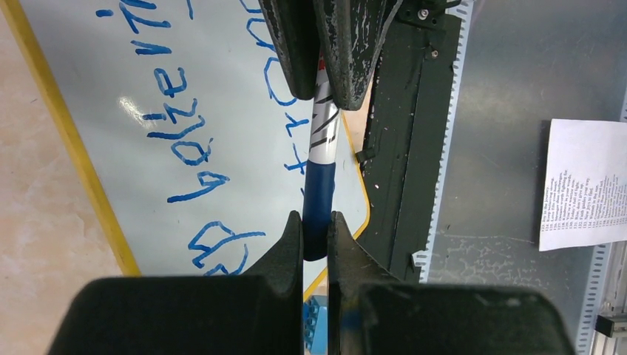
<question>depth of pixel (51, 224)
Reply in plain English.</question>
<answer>In this image, the depth of pixel (51, 224) is roughly 12.9 inches.</answer>
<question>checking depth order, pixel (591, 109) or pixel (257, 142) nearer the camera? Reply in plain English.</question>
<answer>Comparing how far pixel (591, 109) and pixel (257, 142) are from the camera, the nearer is pixel (257, 142).</answer>
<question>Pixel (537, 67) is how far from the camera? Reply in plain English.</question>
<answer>From the lens, pixel (537, 67) is about 19.3 inches away.</answer>
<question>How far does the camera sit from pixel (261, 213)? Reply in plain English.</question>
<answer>Measured from the camera, pixel (261, 213) is 9.5 inches away.</answer>
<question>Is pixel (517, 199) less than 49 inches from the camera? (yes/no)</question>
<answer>yes</answer>
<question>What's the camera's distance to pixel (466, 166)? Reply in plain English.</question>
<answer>The estimated depth of pixel (466, 166) from the camera is 18.4 inches.</answer>
